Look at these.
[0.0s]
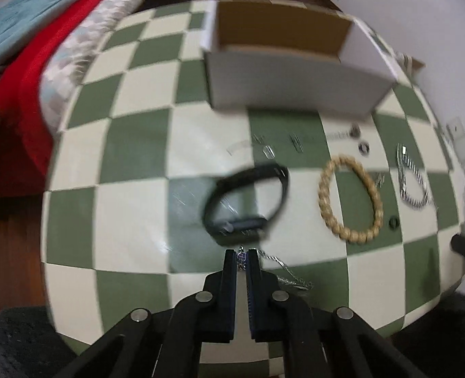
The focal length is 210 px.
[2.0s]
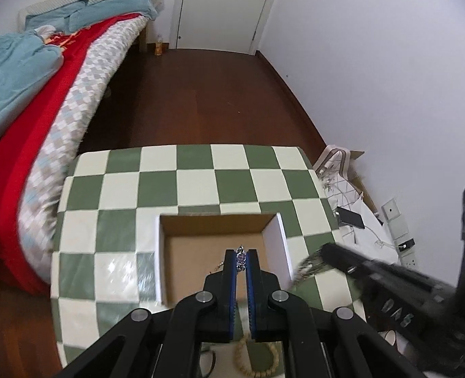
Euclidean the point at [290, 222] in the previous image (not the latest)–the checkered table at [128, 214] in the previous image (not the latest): 14 centimetres
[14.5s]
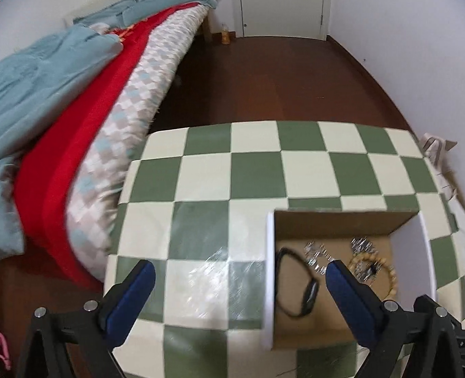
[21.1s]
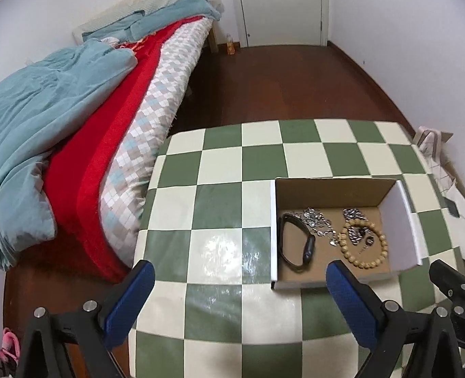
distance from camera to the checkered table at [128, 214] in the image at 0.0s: 17 centimetres
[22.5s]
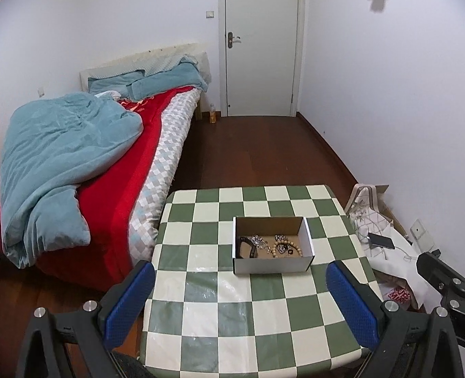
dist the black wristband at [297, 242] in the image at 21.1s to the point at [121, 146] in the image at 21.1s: 41 centimetres
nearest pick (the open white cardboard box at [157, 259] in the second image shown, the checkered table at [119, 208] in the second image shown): The open white cardboard box
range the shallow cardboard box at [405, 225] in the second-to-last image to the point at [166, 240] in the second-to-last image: 34 centimetres
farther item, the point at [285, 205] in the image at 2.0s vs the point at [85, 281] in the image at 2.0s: The point at [285, 205] in the image at 2.0s
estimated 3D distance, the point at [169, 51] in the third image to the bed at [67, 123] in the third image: 46 centimetres
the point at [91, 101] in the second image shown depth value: 52 centimetres
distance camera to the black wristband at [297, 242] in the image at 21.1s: 27 centimetres
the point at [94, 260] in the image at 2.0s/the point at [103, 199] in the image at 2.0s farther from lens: The point at [103, 199] in the image at 2.0s
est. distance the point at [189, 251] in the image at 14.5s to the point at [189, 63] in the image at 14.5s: 167 centimetres
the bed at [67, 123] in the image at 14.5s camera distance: 35 centimetres
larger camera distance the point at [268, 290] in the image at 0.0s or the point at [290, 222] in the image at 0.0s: The point at [290, 222] in the image at 0.0s
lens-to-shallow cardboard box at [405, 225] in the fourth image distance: 20 centimetres
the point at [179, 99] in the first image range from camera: 21 centimetres
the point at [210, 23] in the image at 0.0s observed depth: 16 centimetres
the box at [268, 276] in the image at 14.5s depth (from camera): 15 centimetres
